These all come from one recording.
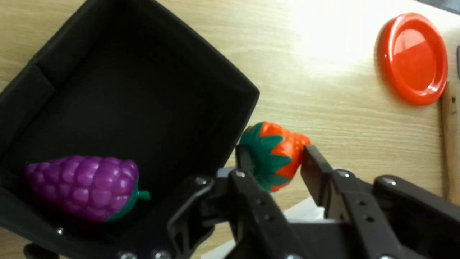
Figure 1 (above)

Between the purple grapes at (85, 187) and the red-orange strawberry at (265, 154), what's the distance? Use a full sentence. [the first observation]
The purple grapes at (85, 187) and the red-orange strawberry at (265, 154) are 12.1 cm apart.
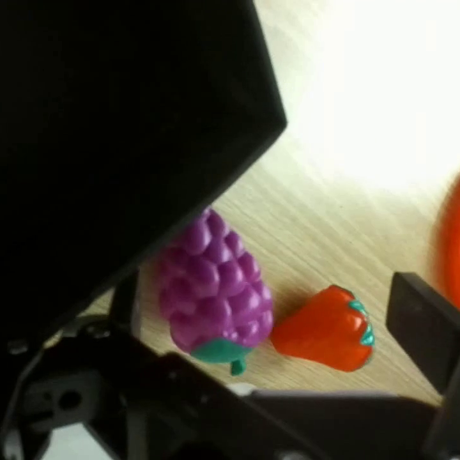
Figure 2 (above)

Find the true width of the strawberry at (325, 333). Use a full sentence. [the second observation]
Edge to edge, the strawberry at (325, 333) spans 4.1 cm.
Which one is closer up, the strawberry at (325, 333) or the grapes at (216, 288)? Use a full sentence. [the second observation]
Of the strawberry at (325, 333) and the grapes at (216, 288), the one in front from the camera's view is the grapes.
